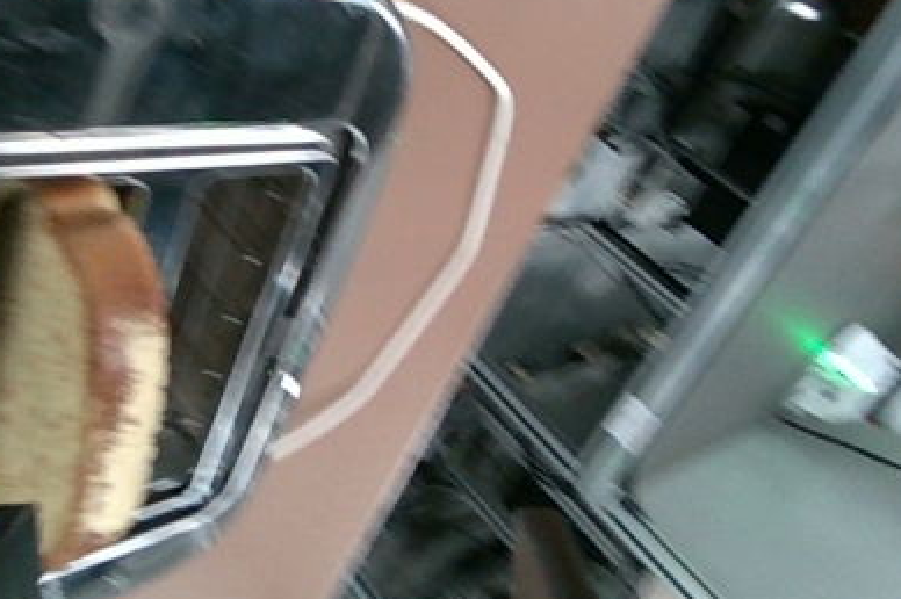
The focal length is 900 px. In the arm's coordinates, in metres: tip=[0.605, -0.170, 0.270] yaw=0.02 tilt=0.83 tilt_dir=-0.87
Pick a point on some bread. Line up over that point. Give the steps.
Bread: at (73, 358)
Where the gripper would land: (156, 354)
Offset right in the picture ≈ -0.016 m
Offset up in the picture ≈ -0.001 m
Picture right, in the arm's axes = (cos(yaw), sin(yaw)) = (cos(0.02), sin(0.02)) = (1.000, 0.020)
Picture up, in the arm's axes = (-sin(yaw), cos(yaw)) = (-0.020, 1.000)
Move = offset right * picture right + offset up * picture up = -0.016 * (1.000, 0.020) + (-0.001) * (-0.020, 1.000) = (-0.016, -0.001) m
Target = tip + move = (0.605, -0.170) + (-0.016, -0.001) = (0.589, -0.171) m
Distance to move = sqrt((-0.016)^2 + (-0.001)^2) = 0.016 m
Lined up already (within 0.02 m)? 0.016 < 0.02, so yes
